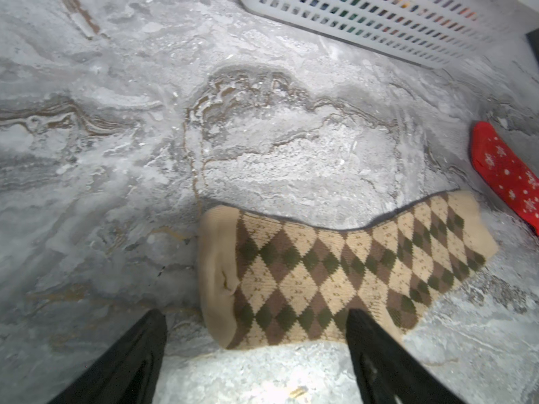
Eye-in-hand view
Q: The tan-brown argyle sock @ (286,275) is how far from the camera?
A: Around 16.2 centimetres
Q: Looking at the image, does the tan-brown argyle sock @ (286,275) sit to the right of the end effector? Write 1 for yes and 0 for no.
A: 1
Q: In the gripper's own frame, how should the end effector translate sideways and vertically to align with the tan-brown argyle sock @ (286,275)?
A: 2.0 centimetres right, then 3.3 centimetres down
